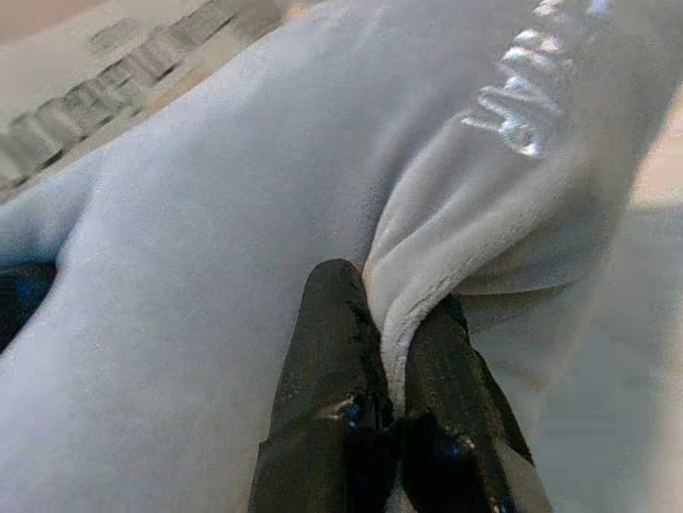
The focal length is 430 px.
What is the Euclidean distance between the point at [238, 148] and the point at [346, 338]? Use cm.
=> 7.2 centimeters
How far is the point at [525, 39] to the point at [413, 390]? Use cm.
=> 11.6 centimeters
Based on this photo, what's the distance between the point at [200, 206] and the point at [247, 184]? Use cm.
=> 1.3 centimeters
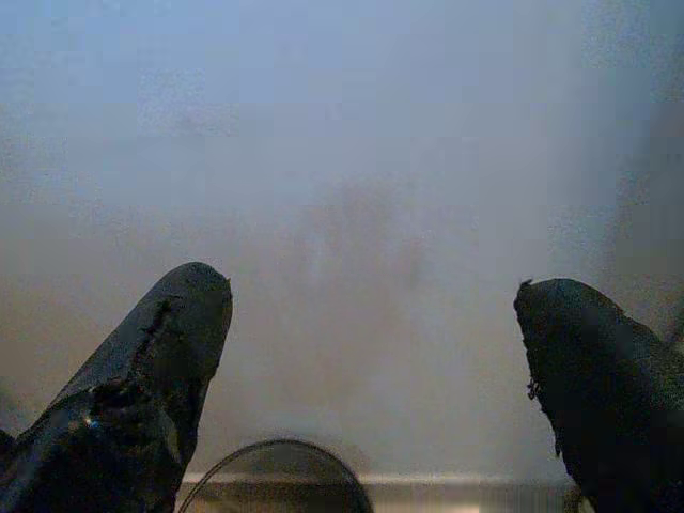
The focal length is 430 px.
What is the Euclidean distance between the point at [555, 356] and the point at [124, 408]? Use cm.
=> 7.7 centimeters
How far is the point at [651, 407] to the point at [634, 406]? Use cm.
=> 0.3 centimeters
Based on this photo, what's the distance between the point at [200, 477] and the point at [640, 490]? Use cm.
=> 76.4 centimeters
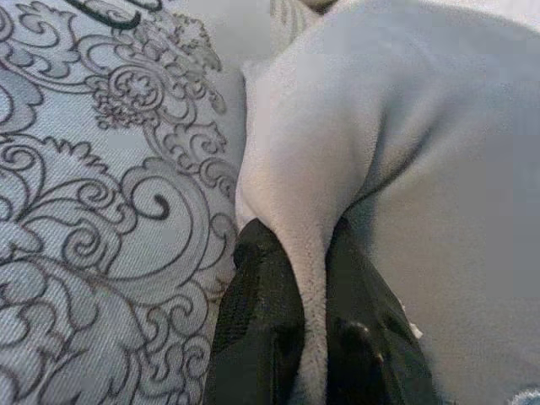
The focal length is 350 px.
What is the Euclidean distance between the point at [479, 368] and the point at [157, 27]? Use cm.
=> 18.3 centimeters
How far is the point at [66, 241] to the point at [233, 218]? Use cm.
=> 5.0 centimeters
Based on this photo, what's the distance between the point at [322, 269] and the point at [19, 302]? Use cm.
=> 6.5 centimeters
